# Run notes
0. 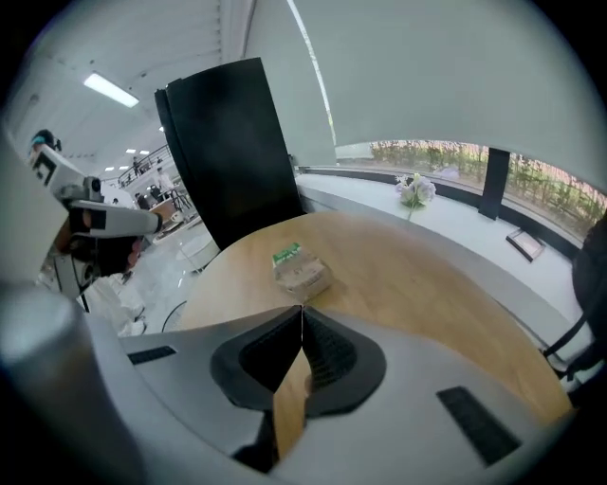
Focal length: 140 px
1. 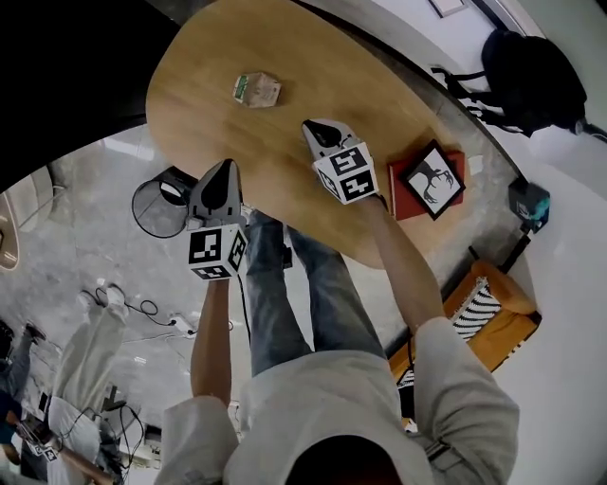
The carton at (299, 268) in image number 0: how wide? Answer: For the carton at (299, 268) in image number 0, the width is 9.3 centimetres.
